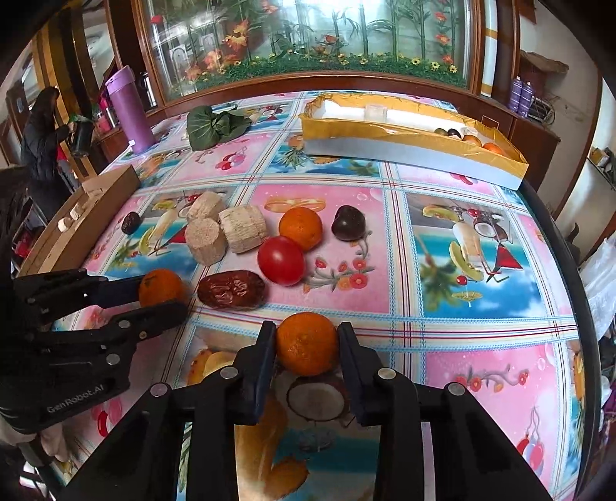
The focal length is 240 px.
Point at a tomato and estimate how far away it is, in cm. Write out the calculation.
Location: (279, 256)
Endpoints: (276, 236), (285, 286)
Span in pixels = sqrt((285 - 276)^2 + (286 - 236)^2) = 51 px
Real span: about 3.1 cm
Depth = focal length * real span / span in pixels = 240 * 3.1 / 51 = 14.6 cm
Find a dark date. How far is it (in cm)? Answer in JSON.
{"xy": [240, 289], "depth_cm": 13.4}
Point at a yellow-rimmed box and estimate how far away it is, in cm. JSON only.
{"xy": [337, 127], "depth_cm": 21.5}
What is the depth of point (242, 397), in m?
0.069
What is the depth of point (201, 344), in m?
0.136
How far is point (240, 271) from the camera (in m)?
0.141
